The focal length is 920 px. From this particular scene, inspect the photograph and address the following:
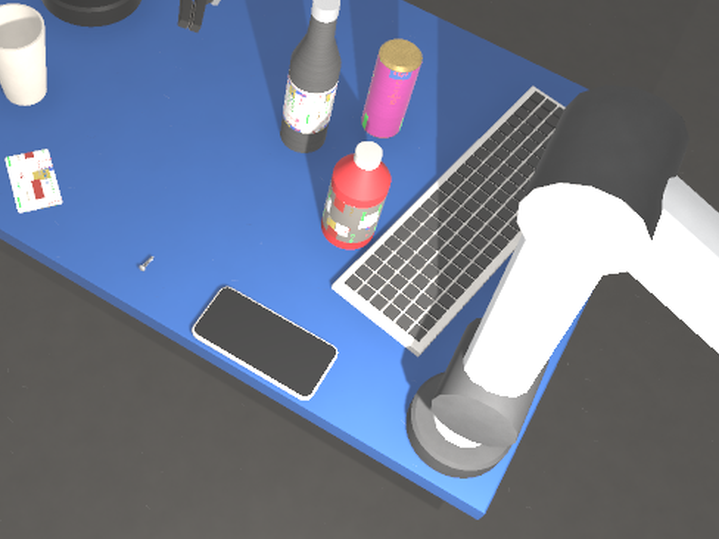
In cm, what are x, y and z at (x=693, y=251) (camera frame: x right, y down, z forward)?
(21.3, -1.2, 61.6)

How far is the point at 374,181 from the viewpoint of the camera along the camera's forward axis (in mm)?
1035

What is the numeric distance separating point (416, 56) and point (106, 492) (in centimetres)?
111.9

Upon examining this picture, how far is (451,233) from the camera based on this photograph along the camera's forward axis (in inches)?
45.08

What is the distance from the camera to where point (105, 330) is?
1.962 meters

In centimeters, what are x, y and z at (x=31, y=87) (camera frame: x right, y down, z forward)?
(-41.2, -23.0, 113.2)

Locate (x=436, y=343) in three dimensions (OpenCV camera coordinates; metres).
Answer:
(0.089, 0.087, 1.083)

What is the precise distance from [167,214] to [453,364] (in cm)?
41.6

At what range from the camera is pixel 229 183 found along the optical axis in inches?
45.26

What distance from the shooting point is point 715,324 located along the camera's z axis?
630 mm

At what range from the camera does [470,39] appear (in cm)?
134.2

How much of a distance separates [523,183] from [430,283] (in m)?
0.203

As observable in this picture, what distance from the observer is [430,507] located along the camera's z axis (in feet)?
6.200

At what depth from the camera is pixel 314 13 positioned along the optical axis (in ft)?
3.329

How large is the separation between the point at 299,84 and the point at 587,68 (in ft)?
5.524

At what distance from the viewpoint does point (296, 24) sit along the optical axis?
130.5cm
